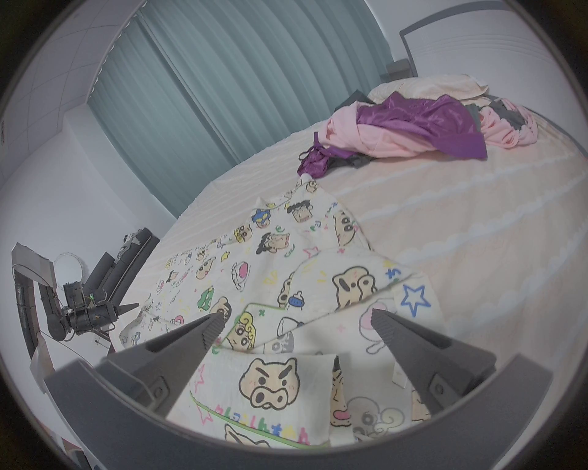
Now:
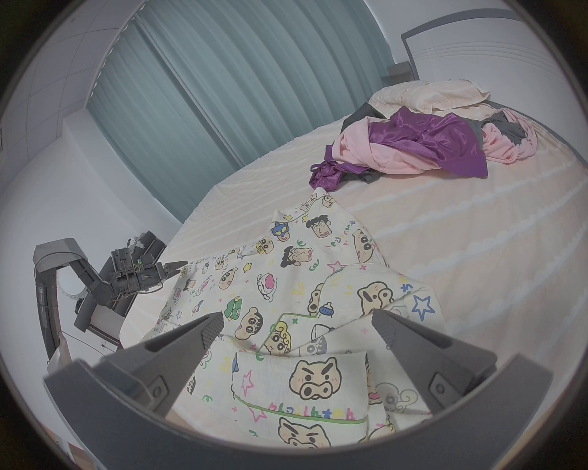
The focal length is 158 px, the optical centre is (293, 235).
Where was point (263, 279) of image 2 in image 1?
[238, 268]
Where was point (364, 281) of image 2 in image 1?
[341, 265]
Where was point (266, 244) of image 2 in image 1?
[244, 231]
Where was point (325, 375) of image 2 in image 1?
[282, 381]
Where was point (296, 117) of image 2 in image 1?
[294, 115]
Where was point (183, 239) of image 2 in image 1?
[175, 233]
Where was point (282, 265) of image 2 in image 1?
[257, 252]
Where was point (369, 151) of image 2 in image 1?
[357, 133]
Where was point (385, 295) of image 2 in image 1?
[366, 282]
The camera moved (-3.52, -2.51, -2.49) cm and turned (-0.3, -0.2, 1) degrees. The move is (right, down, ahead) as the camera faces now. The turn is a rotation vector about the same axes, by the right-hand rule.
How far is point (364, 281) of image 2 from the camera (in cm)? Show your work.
Same point in image 1: (341, 265)
Lens distortion: too large to triangulate
Estimated depth ~ 16.8 cm
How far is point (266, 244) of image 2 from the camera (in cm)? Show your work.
Same point in image 1: (244, 231)
Lens distortion: small
With the camera's turn undone = (244, 231) rotated by (0.3, 0.2, -1) degrees = (245, 231)
Shift in x = 245 - 266 = -21 px
Pixels from centre = 245 - 293 = -48 px
Depth = (focal length * move right - pixels from centre * move ahead) / shift = (158 * (-3.52) - (-48) * (-2.49)) / (-21) = (-556.16 - 119.52) / (-21) = -675.68 / (-21) = 32.2 cm
